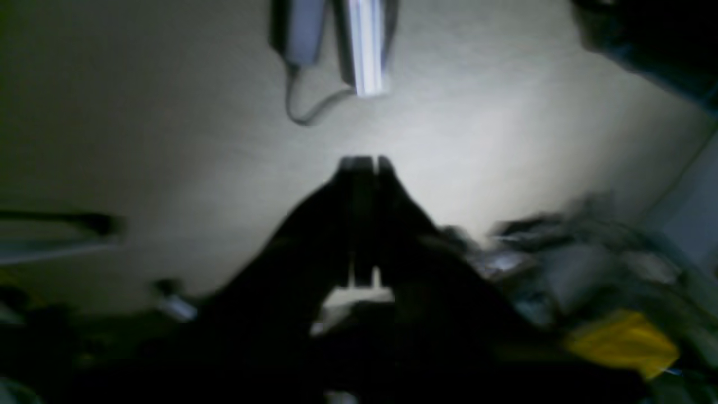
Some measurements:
1. How long would a straight line from the surface at (151, 260) to the surface at (363, 20) be? Use cm. No need to be exact. Leave out the unit.
77
2. I need to know which of the surface at (72, 119) and the surface at (271, 182) is farther from the camera.
surface at (271, 182)
3. Could you estimate how far the surface at (151, 260) is from the camera? Use cm. No need to be exact. Leave out the unit.
79
